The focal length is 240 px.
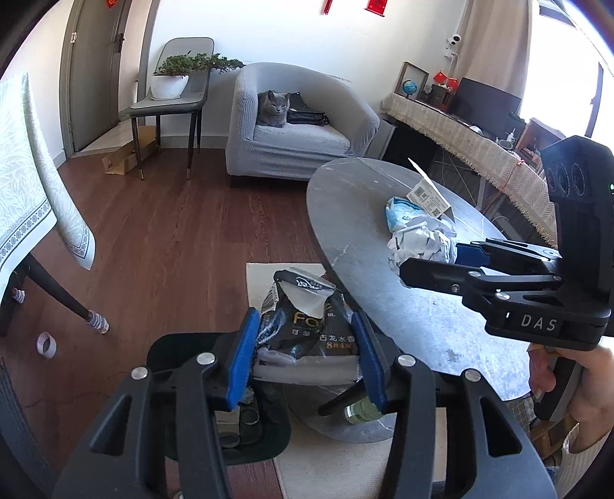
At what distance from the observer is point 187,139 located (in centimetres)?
137.7

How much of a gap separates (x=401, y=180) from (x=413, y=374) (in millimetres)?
414

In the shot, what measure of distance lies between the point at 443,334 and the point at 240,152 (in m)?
1.05

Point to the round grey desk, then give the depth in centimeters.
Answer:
(422, 307), 19.0 centimeters

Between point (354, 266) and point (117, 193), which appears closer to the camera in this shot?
point (354, 266)

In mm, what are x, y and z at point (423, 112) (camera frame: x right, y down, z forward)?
(741, -887, 1145)

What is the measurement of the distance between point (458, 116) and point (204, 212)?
1.84 meters

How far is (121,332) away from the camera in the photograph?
0.53 metres

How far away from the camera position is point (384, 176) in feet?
1.28

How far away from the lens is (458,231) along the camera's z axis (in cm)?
32.9

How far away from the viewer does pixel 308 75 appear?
1175mm

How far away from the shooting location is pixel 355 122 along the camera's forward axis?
3.423 feet

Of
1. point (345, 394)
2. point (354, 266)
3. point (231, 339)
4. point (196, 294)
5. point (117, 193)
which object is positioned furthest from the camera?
point (117, 193)

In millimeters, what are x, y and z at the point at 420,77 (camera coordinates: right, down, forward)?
(899, -1372, 1282)

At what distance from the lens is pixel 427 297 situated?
0.658ft

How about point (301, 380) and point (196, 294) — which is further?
point (196, 294)

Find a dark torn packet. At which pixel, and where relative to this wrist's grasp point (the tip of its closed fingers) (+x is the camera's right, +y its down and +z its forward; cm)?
(307, 326), offset (0.2, 0.2, -1.5)

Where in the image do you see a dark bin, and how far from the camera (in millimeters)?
(173, 353), 364 millimeters

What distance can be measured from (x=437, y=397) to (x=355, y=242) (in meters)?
0.18

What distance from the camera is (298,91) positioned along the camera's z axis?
48.10 inches
